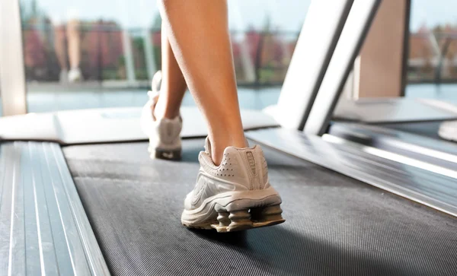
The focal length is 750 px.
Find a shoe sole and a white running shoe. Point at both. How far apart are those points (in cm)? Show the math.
Shoe sole: pixel (236, 211), depth ≈ 110.2 cm
White running shoe: pixel (232, 192), depth ≈ 111.9 cm
Gap in the image plane ≈ 2.7 cm
Depth gap = 111.9 − 110.2 = 1.7 cm
Total distance = √(gap in the image plane² + depth gap²) = √(2.7² + 1.7²) = 3.2 cm
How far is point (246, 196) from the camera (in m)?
1.108
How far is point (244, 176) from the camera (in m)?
1.129
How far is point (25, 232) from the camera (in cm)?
117.4
